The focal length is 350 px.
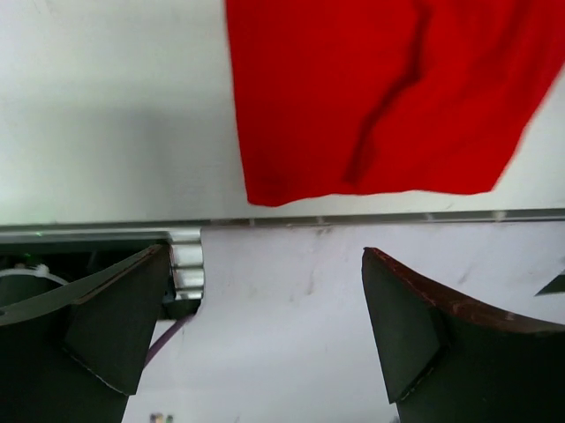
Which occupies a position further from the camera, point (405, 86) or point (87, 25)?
point (405, 86)

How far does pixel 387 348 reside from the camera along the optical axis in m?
0.114

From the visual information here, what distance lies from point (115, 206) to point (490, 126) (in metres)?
0.258

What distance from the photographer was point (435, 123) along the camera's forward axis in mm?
221

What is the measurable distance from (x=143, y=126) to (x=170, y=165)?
0.030 meters

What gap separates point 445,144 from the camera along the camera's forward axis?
0.755 feet

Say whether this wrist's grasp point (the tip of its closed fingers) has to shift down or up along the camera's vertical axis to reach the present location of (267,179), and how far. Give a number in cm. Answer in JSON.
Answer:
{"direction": "up", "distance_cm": 4.0}

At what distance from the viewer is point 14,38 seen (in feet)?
0.535

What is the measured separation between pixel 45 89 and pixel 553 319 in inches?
23.42

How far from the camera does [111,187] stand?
8.89 inches

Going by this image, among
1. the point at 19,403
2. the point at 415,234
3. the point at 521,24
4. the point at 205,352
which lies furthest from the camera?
the point at 205,352

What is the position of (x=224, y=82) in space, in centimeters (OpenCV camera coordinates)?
(-2.8, -7.3, 19.1)

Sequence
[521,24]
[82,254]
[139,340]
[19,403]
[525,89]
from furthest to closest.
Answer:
[82,254] > [525,89] > [521,24] > [139,340] > [19,403]

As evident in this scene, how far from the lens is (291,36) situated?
7.01 inches

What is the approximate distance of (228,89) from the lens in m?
0.194

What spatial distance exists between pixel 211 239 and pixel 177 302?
0.297 feet

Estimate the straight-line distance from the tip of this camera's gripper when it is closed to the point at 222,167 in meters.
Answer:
0.096

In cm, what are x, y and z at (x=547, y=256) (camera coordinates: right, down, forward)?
(27.5, 4.3, 34.7)

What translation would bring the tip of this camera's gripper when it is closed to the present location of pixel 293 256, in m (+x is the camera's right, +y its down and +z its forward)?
(0.020, 0.019, 0.142)

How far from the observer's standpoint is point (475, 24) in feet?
0.603

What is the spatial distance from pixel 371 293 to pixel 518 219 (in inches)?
9.78

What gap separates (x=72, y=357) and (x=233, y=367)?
1.212 ft

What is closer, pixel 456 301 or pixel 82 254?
pixel 456 301

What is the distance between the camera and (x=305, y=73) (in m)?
0.192

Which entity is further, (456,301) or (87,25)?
(87,25)

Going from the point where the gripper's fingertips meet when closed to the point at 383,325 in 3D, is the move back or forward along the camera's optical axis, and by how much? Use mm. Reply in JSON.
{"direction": "back", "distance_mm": 31}

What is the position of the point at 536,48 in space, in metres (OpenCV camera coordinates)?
(0.150, -0.096, 0.197)
